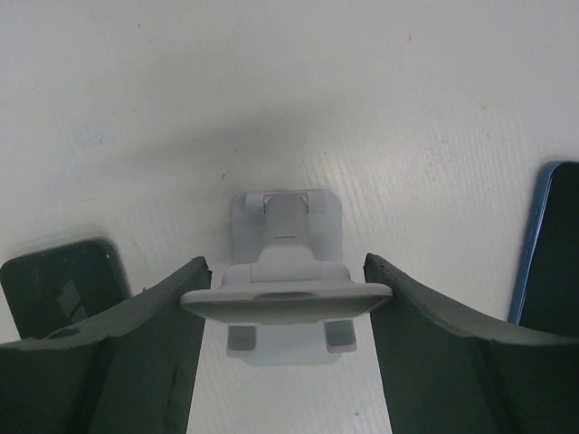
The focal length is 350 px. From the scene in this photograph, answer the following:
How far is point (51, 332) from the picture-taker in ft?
0.713

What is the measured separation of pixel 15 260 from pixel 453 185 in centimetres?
27.3

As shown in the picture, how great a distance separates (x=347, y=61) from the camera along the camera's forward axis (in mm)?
210

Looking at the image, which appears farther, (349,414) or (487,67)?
(349,414)

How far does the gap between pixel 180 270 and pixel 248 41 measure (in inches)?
5.89

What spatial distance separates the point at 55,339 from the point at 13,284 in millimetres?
190

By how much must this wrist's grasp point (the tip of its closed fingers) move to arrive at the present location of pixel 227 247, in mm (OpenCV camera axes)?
(-38, -2, 71)

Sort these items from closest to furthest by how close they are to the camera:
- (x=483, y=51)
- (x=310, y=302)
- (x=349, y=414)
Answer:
(x=310, y=302) → (x=483, y=51) → (x=349, y=414)

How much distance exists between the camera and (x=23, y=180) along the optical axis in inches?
8.44

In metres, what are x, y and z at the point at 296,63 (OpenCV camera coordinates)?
(0.003, -0.095, 0.210)

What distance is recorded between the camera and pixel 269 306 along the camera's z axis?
0.102 metres

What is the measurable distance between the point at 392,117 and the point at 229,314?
0.161 m

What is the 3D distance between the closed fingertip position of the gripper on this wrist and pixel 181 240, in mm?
97

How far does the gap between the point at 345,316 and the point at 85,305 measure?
176 mm

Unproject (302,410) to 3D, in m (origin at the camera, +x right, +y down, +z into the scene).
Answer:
(0.008, 0.125, 0.233)

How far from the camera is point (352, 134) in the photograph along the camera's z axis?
0.215m

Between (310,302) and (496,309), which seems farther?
(496,309)

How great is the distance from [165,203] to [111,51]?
0.311ft

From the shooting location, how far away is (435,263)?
0.224 m

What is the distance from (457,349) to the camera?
0.218ft

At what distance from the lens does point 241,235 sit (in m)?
0.219

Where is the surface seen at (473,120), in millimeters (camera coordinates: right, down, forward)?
(113, -62, 215)

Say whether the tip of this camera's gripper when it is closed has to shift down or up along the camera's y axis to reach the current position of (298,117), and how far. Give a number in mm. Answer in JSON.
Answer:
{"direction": "up", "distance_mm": 81}

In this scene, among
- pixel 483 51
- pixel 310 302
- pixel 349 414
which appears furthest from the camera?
pixel 349 414

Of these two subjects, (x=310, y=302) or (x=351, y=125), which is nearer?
(x=310, y=302)

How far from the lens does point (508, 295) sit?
22.7cm

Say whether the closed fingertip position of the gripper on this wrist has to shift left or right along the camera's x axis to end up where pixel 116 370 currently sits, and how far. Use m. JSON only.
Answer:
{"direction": "left", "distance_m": 0.033}
